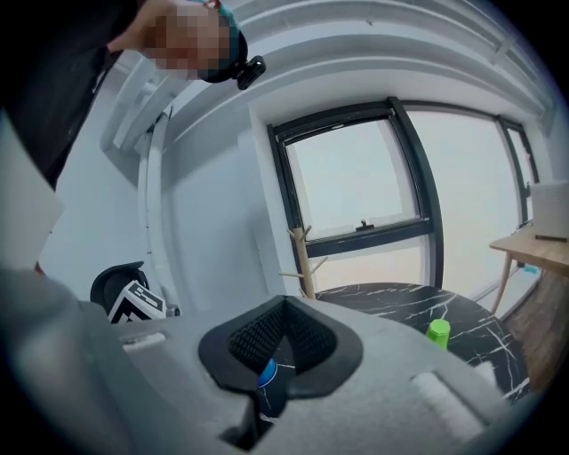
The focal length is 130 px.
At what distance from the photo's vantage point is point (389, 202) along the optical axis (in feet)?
2.437

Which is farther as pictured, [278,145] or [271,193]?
[278,145]

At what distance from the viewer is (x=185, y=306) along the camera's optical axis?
85.7cm

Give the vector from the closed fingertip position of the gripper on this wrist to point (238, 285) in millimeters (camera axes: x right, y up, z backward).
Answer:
(-250, -261, -566)

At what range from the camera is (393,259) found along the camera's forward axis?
73.2 cm

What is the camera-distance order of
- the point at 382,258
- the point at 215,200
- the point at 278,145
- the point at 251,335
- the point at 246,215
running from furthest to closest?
the point at 278,145 → the point at 382,258 → the point at 215,200 → the point at 246,215 → the point at 251,335

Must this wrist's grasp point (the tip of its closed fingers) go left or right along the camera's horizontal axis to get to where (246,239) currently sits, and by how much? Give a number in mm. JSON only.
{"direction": "left", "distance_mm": 185}

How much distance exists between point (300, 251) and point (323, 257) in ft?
1.895

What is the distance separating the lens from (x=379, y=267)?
76.3cm

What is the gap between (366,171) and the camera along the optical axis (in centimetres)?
76.7

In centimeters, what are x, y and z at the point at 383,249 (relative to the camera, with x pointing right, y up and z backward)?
(62.7, -13.9, -74.8)

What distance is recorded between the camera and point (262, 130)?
28.63 inches

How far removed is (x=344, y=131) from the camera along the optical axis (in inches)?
30.40

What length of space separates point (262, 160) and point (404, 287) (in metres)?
0.879

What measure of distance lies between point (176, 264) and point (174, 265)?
3.2 centimetres

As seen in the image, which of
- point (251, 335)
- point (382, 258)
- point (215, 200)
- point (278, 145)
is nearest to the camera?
point (251, 335)

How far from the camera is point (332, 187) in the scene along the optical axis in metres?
0.841

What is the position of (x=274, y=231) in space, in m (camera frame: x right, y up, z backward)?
(-0.053, -0.017, -0.598)

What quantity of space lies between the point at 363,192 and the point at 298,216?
45.6 cm

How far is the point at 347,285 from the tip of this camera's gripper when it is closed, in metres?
0.635

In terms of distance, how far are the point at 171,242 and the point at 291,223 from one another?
0.919 metres

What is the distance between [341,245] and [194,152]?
1.134 meters

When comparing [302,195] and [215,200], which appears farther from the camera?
[302,195]

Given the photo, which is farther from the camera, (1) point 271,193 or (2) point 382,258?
(2) point 382,258

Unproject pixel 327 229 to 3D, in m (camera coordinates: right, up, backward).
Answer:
(0.278, -0.013, -0.875)

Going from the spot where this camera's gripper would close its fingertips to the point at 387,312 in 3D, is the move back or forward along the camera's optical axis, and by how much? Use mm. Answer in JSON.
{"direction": "forward", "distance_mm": 236}

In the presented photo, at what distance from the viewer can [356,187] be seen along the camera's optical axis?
79.9 cm
